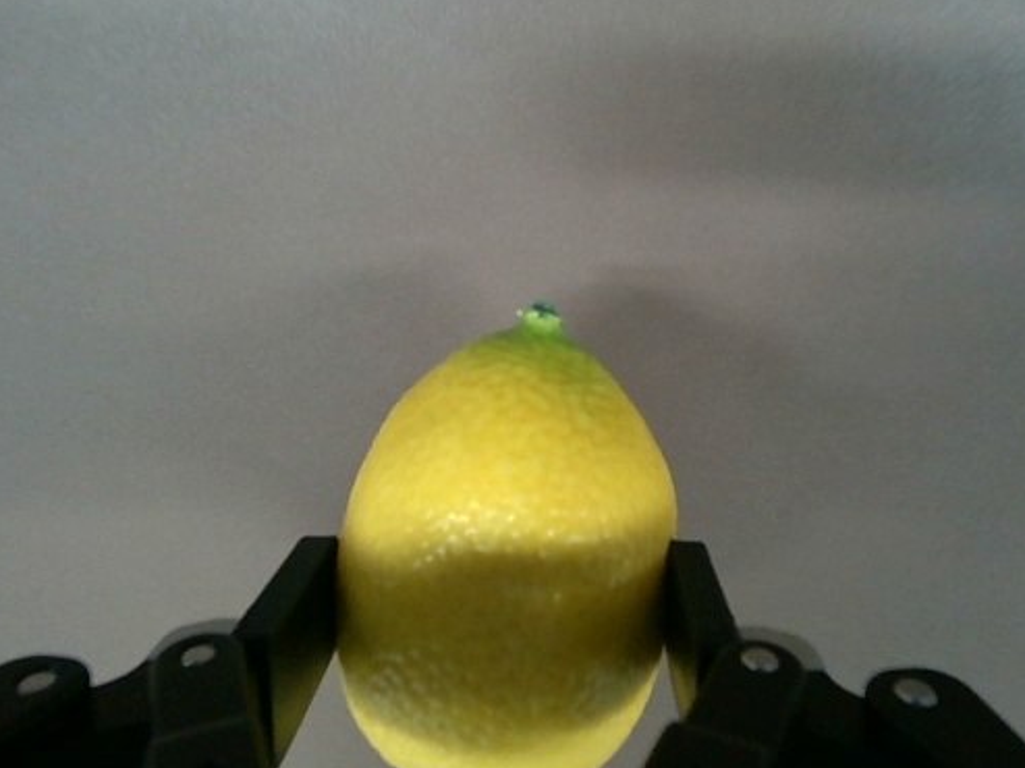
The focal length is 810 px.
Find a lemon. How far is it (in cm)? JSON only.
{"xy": [507, 534], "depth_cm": 12.9}
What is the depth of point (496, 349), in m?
0.153
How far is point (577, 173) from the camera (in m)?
0.203
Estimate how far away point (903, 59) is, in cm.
19.1
